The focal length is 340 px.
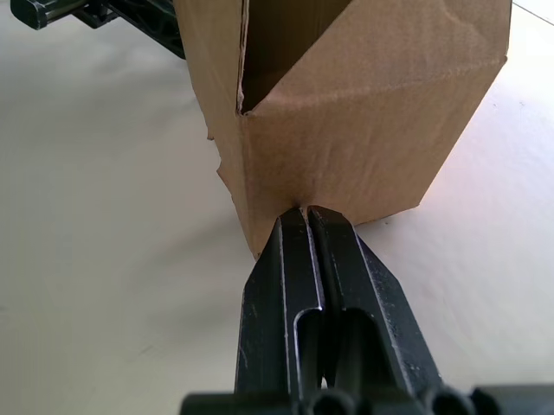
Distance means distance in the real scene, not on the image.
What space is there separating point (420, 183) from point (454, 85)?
0.136 ft

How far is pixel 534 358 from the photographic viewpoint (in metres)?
0.10

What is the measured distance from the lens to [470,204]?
130mm

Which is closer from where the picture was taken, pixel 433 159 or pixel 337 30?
pixel 337 30

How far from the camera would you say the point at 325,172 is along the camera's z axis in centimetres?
8.9

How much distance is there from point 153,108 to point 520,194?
0.16m

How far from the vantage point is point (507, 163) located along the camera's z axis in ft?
0.46

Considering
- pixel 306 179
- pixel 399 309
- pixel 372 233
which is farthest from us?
pixel 372 233

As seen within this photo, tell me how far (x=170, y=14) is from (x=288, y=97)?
0.12 m

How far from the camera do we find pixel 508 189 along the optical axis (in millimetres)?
133

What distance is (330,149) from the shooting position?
82 mm

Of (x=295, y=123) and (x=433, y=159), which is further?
(x=433, y=159)

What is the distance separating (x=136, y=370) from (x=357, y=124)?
3.64 inches

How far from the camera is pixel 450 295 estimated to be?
113mm

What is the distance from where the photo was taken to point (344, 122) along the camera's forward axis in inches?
3.03

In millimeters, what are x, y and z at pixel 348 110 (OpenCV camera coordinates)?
(15, -22, 74)

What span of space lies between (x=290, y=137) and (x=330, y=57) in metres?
0.02

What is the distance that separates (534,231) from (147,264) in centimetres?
13.9

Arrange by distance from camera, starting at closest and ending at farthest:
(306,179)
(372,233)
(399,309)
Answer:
(399,309) → (306,179) → (372,233)

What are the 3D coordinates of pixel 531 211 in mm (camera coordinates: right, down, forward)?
(95, 1, 127)

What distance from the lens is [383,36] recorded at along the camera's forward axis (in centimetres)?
7.0

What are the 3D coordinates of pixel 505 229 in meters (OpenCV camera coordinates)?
(0.083, 0.008, 0.124)

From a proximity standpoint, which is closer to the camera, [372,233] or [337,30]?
[337,30]
